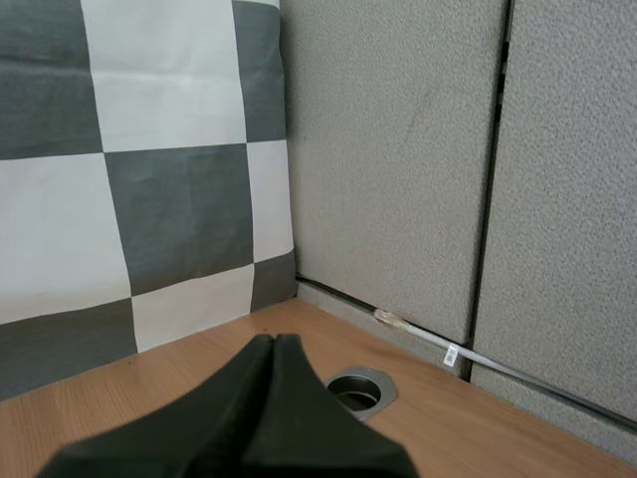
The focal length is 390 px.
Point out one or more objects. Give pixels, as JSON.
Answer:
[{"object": "round metal cable grommet", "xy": [355, 386]}]

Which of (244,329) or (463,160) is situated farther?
(244,329)

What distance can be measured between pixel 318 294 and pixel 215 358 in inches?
7.03

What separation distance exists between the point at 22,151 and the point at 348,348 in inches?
15.33

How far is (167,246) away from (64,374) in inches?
6.89

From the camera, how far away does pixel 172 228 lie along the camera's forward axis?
0.435 meters

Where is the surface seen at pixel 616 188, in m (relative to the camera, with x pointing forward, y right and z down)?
(0.283, 0.219, -0.040)

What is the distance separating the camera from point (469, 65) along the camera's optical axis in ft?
1.116

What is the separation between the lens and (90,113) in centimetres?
35.8

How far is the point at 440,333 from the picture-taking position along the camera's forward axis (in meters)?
0.430

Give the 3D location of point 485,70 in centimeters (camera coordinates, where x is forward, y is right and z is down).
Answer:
(33.2, 14.2, -15.0)

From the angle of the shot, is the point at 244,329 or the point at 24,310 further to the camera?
the point at 244,329

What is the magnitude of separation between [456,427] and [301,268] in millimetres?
317

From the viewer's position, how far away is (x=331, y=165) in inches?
19.33

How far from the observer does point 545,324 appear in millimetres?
343

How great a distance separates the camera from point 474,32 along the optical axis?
332 millimetres

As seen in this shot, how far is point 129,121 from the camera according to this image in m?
0.383

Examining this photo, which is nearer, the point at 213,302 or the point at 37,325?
the point at 37,325
